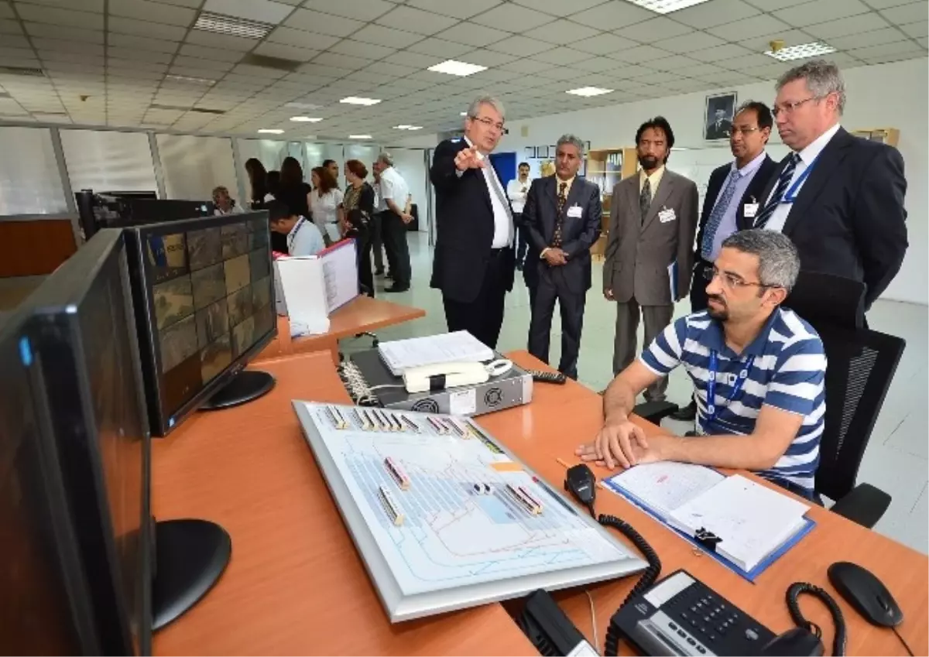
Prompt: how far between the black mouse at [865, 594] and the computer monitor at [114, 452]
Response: 84.1cm

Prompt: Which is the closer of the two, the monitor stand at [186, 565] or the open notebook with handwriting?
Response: the monitor stand

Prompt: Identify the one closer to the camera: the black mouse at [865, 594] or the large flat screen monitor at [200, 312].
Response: the black mouse

